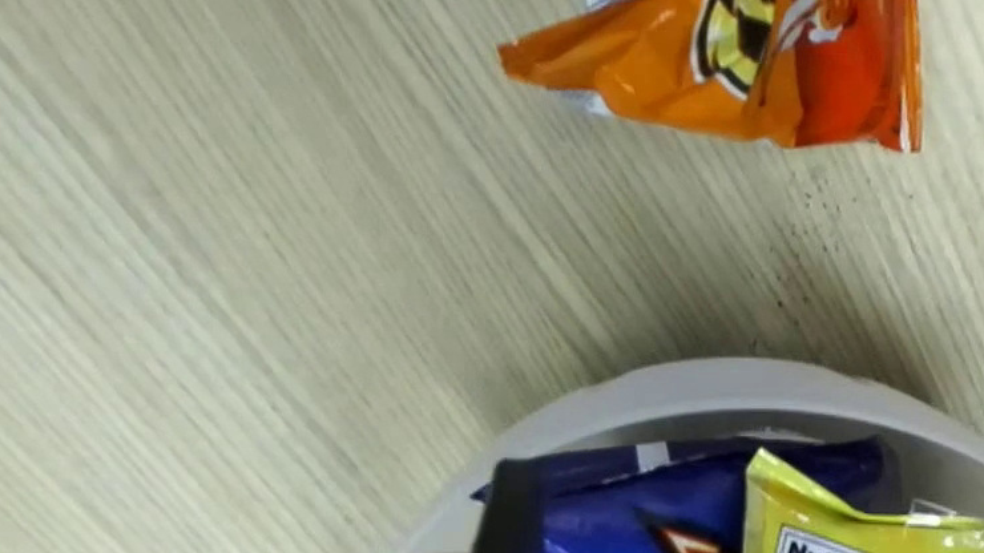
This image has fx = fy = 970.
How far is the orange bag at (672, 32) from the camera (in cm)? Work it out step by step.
Real size ≈ 9.6 cm
Opposite edges: (535, 32), (918, 32)
Size in pixels = 918 − 535 = 383 px
Distance from the camera = focal length × real size ÷ size in pixels = 970 × 9.6 ÷ 383 = 24.3 cm
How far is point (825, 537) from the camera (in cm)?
21.2
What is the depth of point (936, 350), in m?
0.284
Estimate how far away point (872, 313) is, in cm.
27.9
